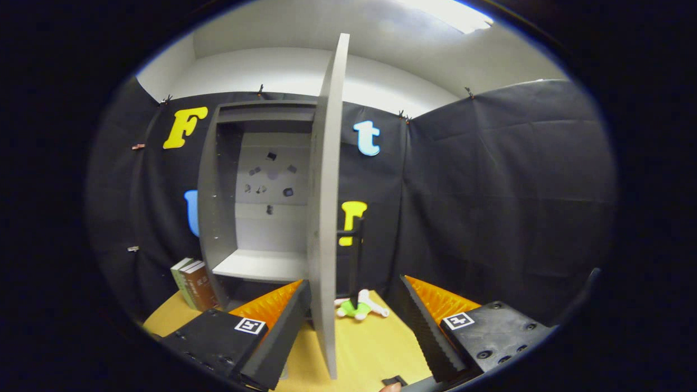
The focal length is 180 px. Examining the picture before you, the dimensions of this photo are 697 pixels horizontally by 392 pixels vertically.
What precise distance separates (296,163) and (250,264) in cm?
50.6

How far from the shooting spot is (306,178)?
0.78m

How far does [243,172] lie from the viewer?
0.71 metres

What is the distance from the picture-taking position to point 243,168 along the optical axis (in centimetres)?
70.9

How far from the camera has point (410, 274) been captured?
3.329ft

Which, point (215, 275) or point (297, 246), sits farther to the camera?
point (297, 246)

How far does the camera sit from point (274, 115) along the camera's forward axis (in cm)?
48.3

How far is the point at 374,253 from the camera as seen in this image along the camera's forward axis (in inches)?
41.29

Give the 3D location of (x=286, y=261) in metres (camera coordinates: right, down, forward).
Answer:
(-0.236, 0.280, 0.621)

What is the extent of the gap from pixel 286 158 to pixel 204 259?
563 millimetres

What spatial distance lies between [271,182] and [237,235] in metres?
0.31

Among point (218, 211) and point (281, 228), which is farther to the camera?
point (281, 228)

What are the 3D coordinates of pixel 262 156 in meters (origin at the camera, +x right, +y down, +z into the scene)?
(-0.376, -0.205, 0.730)

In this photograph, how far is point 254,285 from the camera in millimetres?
685

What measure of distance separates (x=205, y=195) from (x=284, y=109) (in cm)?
39.1

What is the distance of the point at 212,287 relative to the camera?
398 mm

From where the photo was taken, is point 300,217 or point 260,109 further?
point 300,217

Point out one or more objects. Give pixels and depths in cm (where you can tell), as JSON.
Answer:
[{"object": "pale shelf", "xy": [260, 264], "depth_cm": 55.5}, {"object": "table", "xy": [377, 347]}, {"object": "toy", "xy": [358, 309]}, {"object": "door", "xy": [327, 208]}, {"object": "cabinet", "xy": [226, 191], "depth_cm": 60.4}, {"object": "dark handle", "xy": [356, 258]}]
